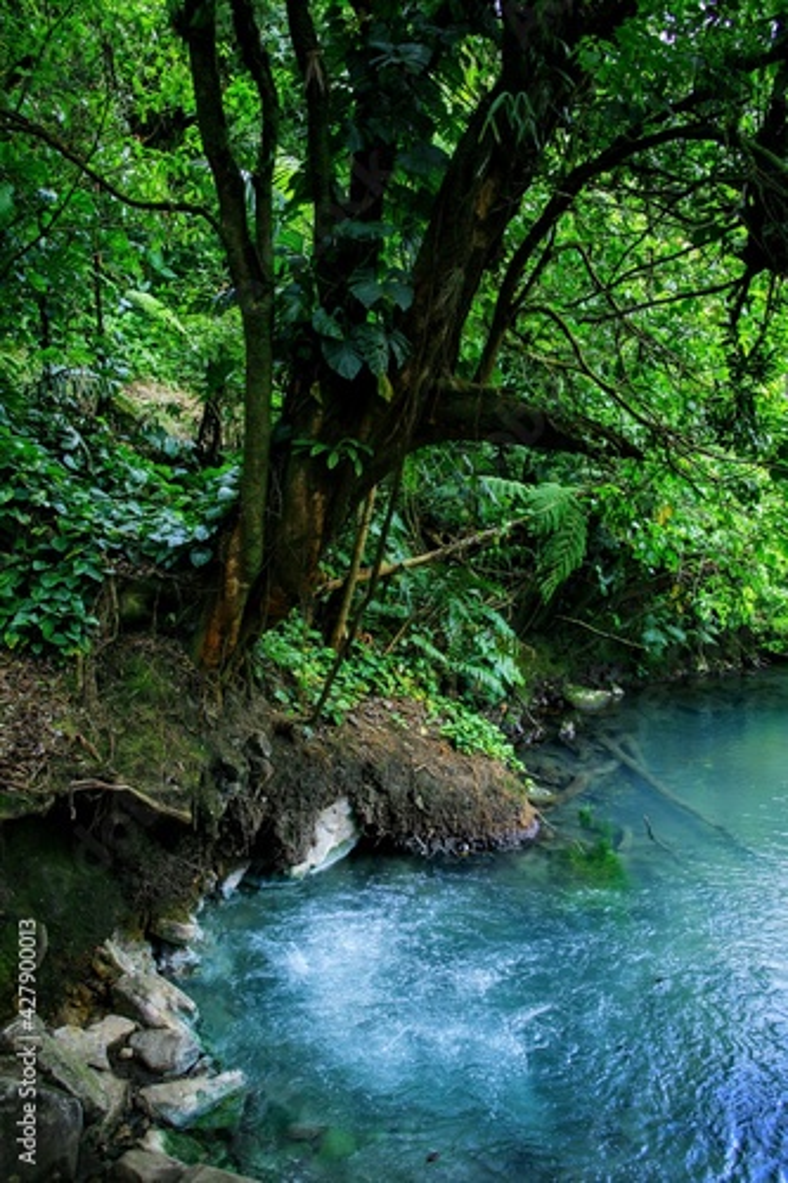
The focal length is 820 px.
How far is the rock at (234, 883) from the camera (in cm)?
487.9
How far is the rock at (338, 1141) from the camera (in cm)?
324.8
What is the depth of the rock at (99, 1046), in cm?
337.8
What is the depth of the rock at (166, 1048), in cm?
343.8
